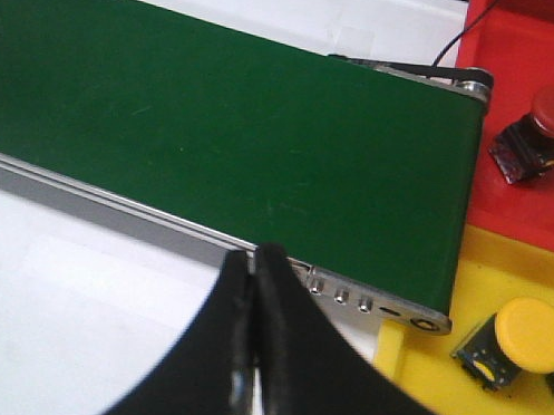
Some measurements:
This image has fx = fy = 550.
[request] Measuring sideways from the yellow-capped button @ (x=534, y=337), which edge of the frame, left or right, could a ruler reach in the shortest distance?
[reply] right
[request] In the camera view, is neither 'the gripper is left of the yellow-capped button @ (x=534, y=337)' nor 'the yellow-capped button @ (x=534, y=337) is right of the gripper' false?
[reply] yes
